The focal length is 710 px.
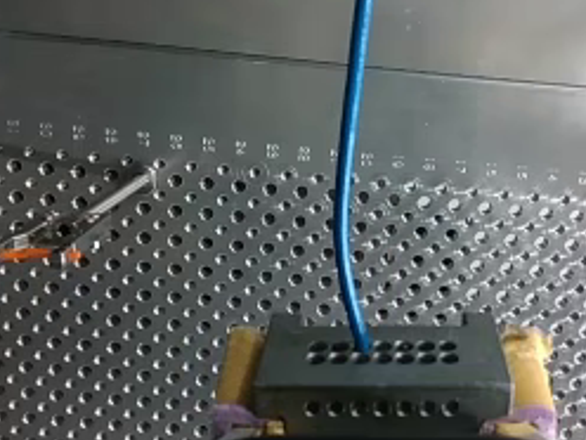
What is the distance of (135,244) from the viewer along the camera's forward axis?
48.1 cm

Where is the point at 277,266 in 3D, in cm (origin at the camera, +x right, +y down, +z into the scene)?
(-1.0, 3.1, 47.6)

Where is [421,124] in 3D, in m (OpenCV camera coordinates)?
(0.080, -0.060, 0.441)

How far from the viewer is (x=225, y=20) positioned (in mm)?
437

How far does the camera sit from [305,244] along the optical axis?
1.541 ft

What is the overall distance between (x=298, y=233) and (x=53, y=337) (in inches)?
7.23

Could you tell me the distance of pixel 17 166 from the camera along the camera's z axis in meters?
0.479

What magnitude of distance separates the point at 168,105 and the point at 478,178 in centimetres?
19.9

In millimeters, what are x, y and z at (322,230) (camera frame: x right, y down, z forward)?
(19, 7, 466)

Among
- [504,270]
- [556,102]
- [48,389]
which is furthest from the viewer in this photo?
[48,389]

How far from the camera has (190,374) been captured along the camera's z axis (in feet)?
1.649

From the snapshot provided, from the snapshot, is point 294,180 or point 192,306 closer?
point 294,180

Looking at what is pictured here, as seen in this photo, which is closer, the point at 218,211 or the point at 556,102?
the point at 556,102

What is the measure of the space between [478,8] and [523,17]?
0.091 ft

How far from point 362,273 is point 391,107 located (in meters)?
0.111

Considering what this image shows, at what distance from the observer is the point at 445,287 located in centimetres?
47.3

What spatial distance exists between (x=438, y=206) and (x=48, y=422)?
0.313 meters

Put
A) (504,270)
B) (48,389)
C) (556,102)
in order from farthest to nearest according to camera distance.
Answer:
(48,389)
(504,270)
(556,102)

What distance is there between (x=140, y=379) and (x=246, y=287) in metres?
0.102

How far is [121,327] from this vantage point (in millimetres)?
498

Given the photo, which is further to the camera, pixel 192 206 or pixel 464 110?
pixel 192 206

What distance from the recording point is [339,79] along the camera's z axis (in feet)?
1.440

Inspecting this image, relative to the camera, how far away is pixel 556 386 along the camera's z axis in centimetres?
48.0
